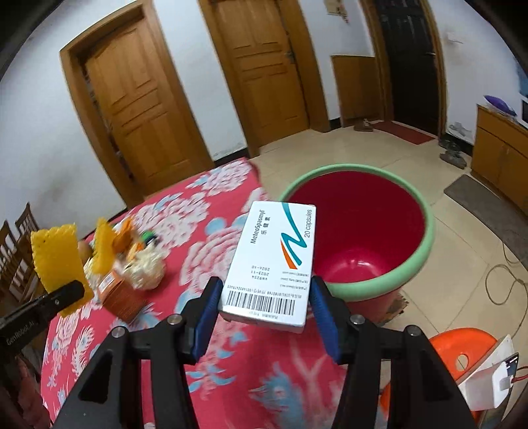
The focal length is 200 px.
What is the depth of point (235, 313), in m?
0.099
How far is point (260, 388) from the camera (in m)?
0.124
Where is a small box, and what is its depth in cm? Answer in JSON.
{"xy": [266, 288], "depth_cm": 10.7}
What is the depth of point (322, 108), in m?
1.845
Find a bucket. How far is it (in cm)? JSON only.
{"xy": [375, 225], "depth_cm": 37.0}
